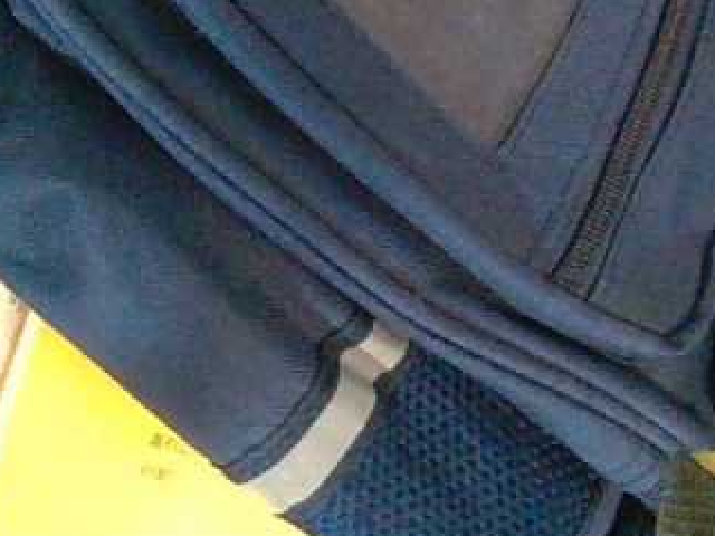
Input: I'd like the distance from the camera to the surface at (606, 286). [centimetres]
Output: 19.3 cm.
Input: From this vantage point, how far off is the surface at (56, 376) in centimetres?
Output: 19.0 cm.
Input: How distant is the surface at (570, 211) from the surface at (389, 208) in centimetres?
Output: 4.5 cm.
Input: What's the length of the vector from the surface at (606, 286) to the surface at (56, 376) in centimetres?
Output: 12.1 cm.
